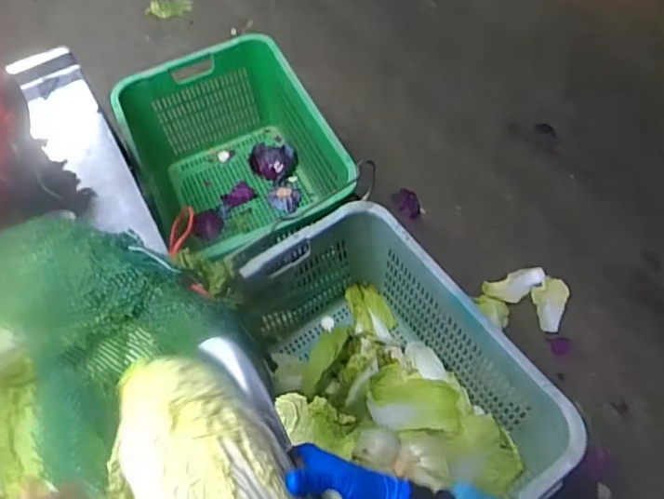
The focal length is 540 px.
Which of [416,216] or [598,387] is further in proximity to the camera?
[416,216]

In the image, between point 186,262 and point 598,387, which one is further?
point 598,387

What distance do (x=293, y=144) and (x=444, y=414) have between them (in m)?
0.874

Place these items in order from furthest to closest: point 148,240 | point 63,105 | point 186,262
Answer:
1. point 63,105
2. point 148,240
3. point 186,262

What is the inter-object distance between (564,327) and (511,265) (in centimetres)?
28.6

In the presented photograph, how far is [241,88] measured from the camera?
159.2 centimetres

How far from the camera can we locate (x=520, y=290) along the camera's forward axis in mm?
1573

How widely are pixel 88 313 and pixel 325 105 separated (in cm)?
175.2

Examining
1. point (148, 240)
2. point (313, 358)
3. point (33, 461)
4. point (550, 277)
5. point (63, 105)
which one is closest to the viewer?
point (33, 461)

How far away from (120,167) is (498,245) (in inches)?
51.98

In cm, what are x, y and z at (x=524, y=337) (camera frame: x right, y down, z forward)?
(55.2, 25.1, 155.1)

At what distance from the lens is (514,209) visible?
1.798 meters

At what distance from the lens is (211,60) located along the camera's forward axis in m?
1.484

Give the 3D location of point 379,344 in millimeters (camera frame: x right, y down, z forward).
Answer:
(109, 217, 1236)

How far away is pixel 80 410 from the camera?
1.914 ft

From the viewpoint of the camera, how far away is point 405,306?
1199mm

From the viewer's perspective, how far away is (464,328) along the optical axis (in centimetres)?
100.4

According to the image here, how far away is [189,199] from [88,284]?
1005mm

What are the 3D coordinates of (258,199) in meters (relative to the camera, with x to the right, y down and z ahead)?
(-0.211, -0.142, 1.545)

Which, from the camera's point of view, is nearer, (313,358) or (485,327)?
(485,327)

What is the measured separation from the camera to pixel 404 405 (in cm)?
109.1

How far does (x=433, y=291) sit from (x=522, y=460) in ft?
1.147

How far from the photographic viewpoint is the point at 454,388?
3.688ft
